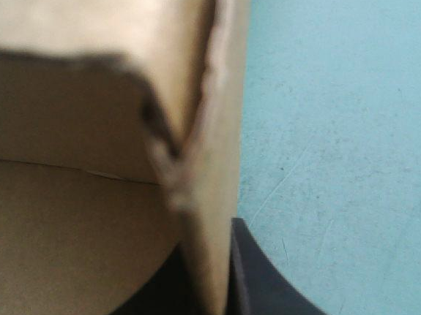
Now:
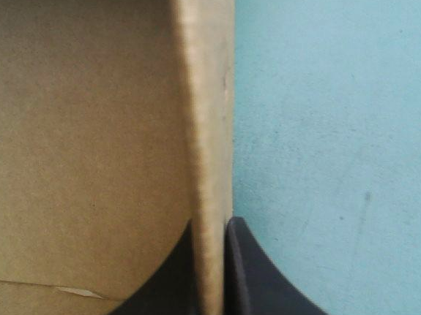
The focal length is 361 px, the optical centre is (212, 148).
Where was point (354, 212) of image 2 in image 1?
[418, 312]
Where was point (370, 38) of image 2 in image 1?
[419, 40]
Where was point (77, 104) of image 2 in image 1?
out of view
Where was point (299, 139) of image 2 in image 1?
[319, 180]
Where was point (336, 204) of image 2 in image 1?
[387, 296]
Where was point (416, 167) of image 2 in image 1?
out of view
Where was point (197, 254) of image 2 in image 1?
on the gripper
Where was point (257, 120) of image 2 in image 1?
[253, 149]
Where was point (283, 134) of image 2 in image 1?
[294, 171]
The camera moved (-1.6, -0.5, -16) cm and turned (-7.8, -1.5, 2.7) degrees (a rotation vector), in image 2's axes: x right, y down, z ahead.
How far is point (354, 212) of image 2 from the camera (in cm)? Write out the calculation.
Match in image 1: (418, 312)
Lens distortion: small
Without the rotation = (418, 312) rotated by (7.8, 1.5, -2.7) degrees = (426, 248)
Parallax in x = 426 - 354 = 72 px
Pixels from centre = 426 - 212 = 214 px
Depth = (focal length × move right - pixels from centre × move ahead) / parallax = (361 × (-1.6) - 214 × (-16)) / 72 = (-577.6 - (-3424)) / 72 = 2846.4 / 72 = 39.5 cm
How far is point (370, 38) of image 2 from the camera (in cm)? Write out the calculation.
Match in image 1: (419, 40)
Lens distortion: small
Without the rotation = (419, 40) rotated by (7.8, 1.5, -2.7) degrees = (437, -29)
Parallax in x = 437 - 370 = 67 px
Pixels from centre = 437 - 212 = 225 px
Depth = (focal length × move right - pixels from centre × move ahead) / parallax = (361 × (-1.6) - 225 × (-16)) / 67 = (-577.6 - (-3600)) / 67 = 3022.4 / 67 = 45.1 cm
